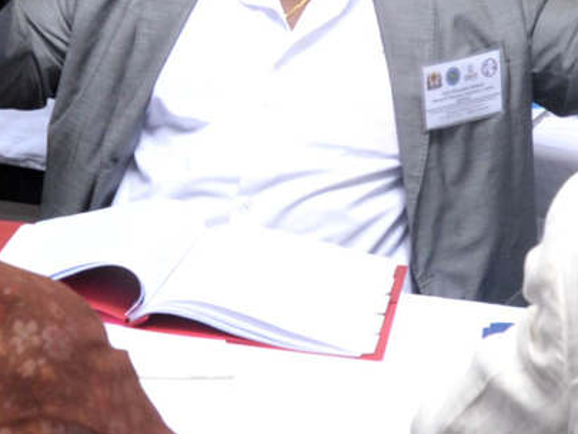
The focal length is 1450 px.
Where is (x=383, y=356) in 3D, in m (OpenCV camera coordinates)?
(0.10, 0.14, 1.48)

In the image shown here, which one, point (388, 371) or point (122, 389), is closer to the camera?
point (122, 389)

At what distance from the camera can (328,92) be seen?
7.09 ft

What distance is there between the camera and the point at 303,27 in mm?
2176

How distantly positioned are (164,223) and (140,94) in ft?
1.87

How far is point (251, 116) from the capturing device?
2.15 m

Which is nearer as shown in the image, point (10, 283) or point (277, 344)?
point (10, 283)

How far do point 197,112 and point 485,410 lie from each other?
121 cm

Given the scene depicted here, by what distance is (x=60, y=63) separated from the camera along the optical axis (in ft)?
7.48

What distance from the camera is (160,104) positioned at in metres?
2.19

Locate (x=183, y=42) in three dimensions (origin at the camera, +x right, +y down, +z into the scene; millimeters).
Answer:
(-160, -264, 2194)

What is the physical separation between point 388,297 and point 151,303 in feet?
0.92

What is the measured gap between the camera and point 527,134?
87.4 inches

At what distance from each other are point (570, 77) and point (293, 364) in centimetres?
92

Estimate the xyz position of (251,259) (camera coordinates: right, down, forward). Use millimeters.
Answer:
(-41, 47, 1604)

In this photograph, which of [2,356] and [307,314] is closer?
[2,356]

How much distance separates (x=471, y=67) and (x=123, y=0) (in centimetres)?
54

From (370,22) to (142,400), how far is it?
1.35 m

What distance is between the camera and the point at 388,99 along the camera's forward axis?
217 centimetres

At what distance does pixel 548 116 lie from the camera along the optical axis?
2.69m

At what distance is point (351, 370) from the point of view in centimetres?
144
